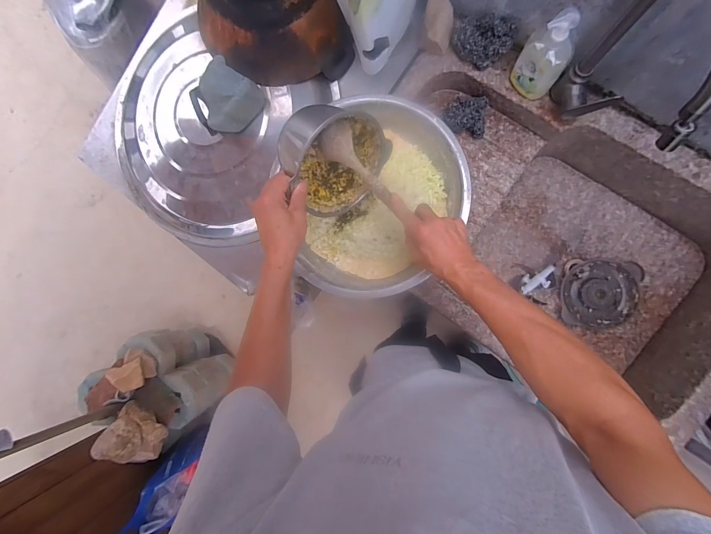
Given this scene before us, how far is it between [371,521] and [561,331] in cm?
28.0

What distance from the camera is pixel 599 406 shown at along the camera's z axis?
0.312 meters

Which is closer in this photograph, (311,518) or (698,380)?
(311,518)

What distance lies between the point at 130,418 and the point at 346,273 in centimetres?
97.9

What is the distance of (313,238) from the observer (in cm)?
70.6

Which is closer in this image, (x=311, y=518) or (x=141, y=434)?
(x=311, y=518)

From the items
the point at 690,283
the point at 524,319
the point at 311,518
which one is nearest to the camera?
the point at 311,518

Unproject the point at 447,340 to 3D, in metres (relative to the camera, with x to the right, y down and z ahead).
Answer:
(0.374, 0.298, 1.276)

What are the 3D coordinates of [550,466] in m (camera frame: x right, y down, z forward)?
(0.167, 0.170, 0.269)

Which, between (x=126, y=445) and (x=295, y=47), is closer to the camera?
(x=295, y=47)

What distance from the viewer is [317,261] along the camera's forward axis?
0.694 m

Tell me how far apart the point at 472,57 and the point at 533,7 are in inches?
5.02

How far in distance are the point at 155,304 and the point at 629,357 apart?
203.5cm

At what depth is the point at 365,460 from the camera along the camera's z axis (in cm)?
27.7

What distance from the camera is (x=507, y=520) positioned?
0.220m

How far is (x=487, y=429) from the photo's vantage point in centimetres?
32.6

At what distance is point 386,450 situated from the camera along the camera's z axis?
28.7 centimetres

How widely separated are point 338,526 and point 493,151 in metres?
0.767

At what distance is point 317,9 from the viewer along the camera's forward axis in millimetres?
663

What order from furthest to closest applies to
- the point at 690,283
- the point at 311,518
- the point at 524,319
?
the point at 690,283 > the point at 524,319 > the point at 311,518

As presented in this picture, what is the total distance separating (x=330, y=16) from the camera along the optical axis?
26.97 inches

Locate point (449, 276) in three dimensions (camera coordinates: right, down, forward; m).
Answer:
(0.131, 0.013, 0.437)

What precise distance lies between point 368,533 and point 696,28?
29.36 inches
